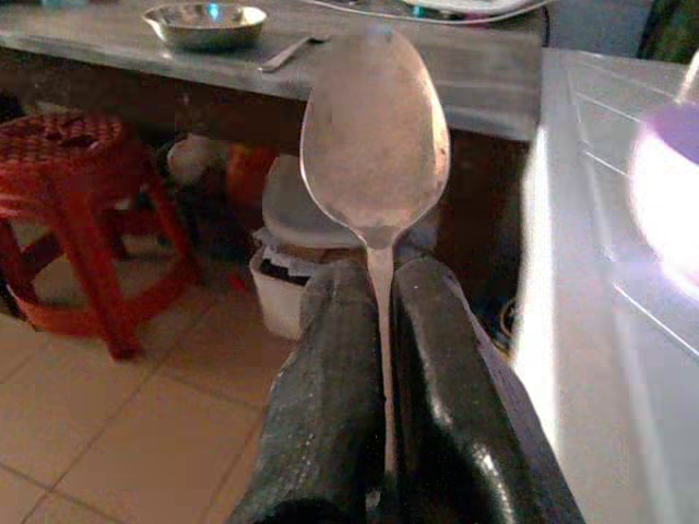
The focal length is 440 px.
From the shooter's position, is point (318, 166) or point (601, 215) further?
point (601, 215)

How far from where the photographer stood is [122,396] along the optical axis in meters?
0.98

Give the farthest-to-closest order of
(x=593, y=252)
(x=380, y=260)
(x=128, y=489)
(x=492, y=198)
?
(x=128, y=489) → (x=492, y=198) → (x=593, y=252) → (x=380, y=260)

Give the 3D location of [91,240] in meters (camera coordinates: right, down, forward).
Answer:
(-0.507, -0.031, 0.872)

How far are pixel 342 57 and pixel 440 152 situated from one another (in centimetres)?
4.0

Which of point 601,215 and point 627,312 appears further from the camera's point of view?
point 601,215

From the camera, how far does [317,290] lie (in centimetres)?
8.4

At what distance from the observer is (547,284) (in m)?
0.21

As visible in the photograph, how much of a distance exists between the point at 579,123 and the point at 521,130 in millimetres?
62

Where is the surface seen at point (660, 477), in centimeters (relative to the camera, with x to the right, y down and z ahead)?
(9.4, 6.7, 13.4)

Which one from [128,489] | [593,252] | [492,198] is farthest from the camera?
[128,489]

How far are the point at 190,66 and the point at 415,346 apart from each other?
0.53 metres

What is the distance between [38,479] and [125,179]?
605mm

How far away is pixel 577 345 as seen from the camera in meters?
0.18

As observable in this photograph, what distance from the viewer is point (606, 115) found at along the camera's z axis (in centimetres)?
43.0

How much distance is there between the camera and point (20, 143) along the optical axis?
0.88 metres

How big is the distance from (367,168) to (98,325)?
1.02 metres

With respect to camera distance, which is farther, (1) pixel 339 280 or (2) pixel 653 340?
(2) pixel 653 340

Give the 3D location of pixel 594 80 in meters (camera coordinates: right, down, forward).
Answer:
(0.304, -0.218, 0.544)

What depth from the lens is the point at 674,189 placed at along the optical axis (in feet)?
0.58

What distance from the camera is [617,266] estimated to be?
0.22m

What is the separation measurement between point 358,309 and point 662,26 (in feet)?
3.28

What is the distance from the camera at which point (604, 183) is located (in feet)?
1.00
